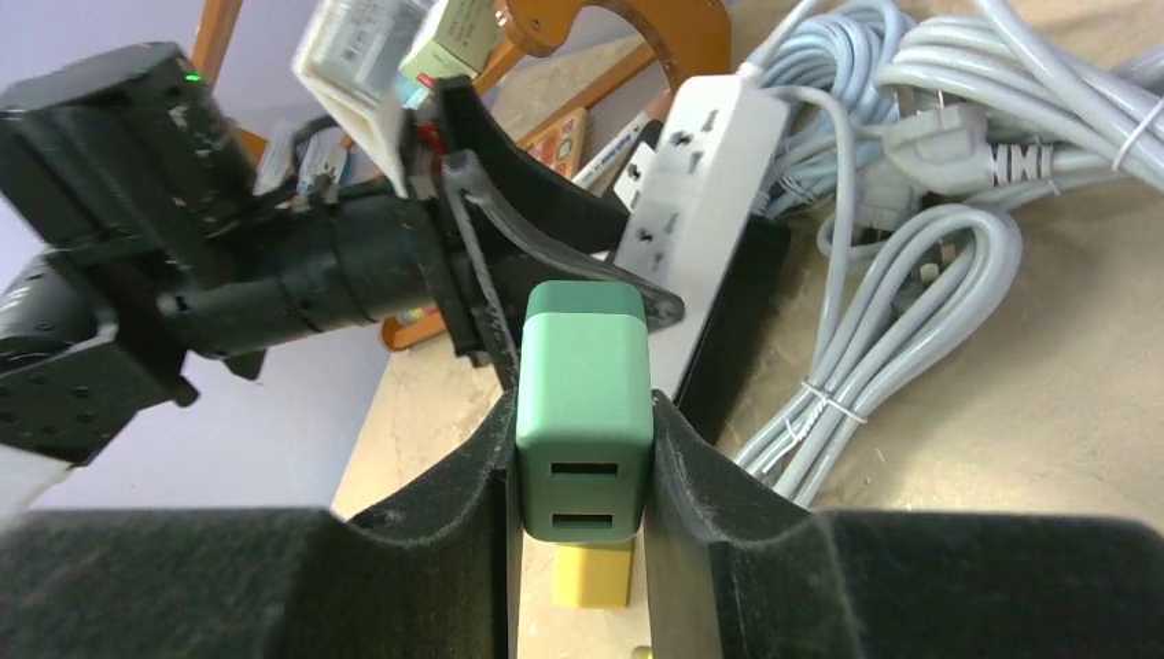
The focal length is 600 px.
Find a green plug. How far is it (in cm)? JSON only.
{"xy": [584, 391], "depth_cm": 11.4}
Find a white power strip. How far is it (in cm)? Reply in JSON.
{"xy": [693, 165], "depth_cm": 27.7}
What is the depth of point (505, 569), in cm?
9.4
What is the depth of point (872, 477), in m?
0.260
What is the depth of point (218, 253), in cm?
22.5
